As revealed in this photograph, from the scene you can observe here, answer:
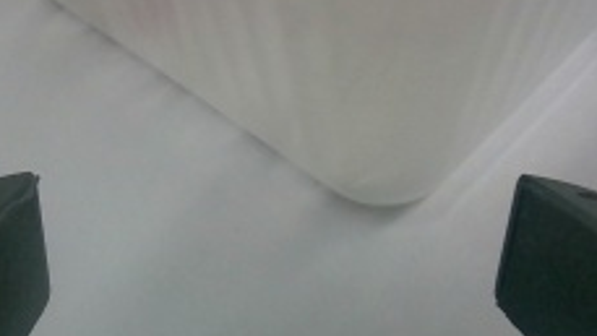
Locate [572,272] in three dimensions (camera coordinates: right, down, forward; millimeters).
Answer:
(40, 16, 88)

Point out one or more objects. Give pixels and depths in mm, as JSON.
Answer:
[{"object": "container", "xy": [337, 53], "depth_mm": 123}]

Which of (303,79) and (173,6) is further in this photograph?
(173,6)

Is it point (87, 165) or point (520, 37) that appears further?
point (87, 165)

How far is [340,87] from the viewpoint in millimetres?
132

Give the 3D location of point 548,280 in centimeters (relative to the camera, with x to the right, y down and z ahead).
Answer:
(3.9, 1.8, 9.2)

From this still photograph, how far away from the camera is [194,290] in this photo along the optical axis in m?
0.16

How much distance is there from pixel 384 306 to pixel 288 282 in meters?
0.03

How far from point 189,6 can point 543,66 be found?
0.360 ft

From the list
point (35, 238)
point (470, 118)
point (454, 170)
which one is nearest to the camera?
point (35, 238)

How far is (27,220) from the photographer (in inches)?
3.43

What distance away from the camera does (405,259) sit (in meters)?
0.16

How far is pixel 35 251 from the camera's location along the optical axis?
89 millimetres

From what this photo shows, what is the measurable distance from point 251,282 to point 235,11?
0.07 metres

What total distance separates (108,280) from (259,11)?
0.09 meters

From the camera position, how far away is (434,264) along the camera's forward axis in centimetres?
16.0

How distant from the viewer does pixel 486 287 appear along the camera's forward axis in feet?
0.51

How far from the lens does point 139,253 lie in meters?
0.17
